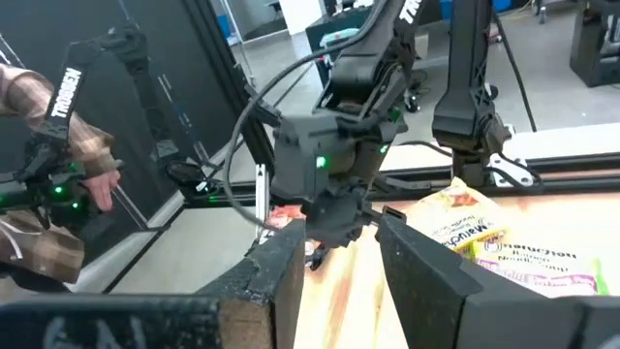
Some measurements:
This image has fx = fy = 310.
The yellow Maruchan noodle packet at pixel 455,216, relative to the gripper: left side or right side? Right
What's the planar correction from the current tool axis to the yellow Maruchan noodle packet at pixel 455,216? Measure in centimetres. Right: 19.9 cm, down: 15.7 cm
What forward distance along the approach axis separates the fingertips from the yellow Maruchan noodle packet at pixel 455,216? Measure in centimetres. About 30.7 cm
